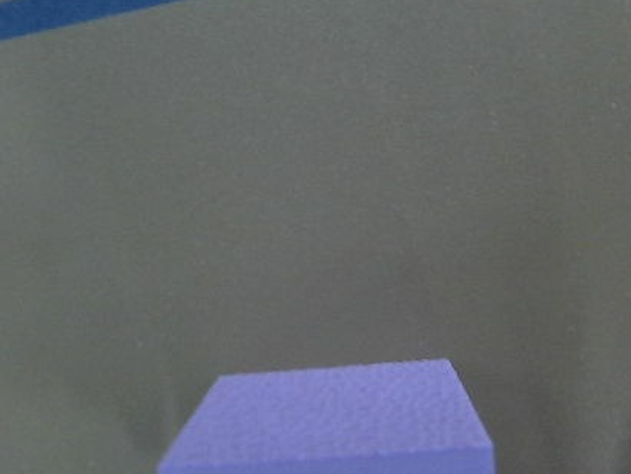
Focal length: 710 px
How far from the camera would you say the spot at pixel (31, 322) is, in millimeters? 196 millimeters
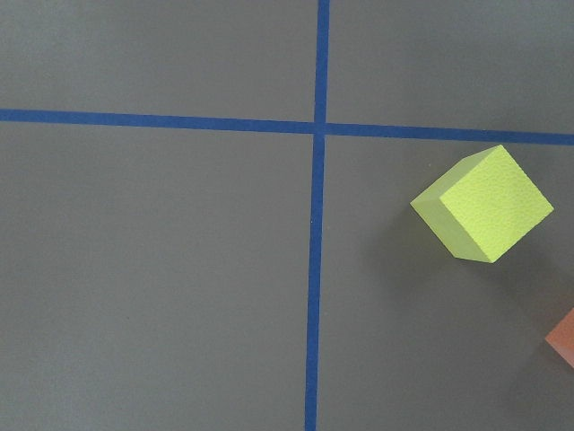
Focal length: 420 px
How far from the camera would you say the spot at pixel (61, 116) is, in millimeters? 343 millimeters
